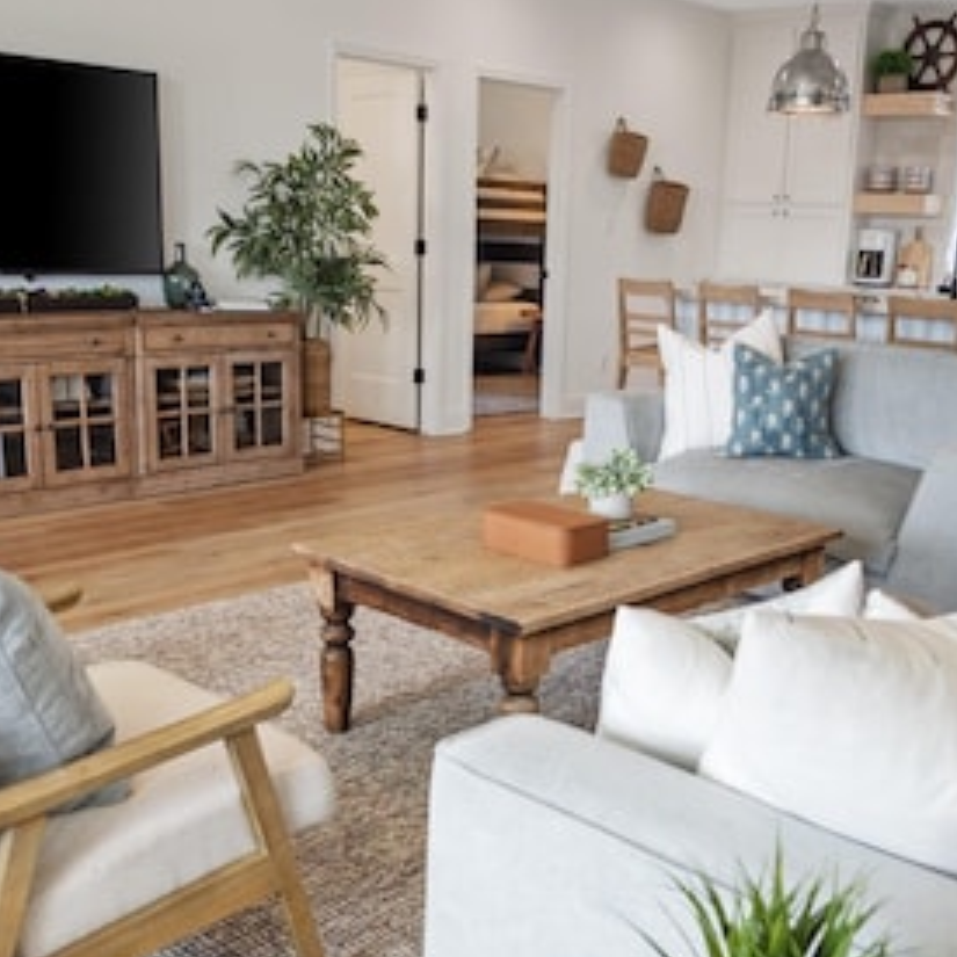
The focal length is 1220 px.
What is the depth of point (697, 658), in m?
1.40
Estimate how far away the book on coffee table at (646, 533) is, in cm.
306.4
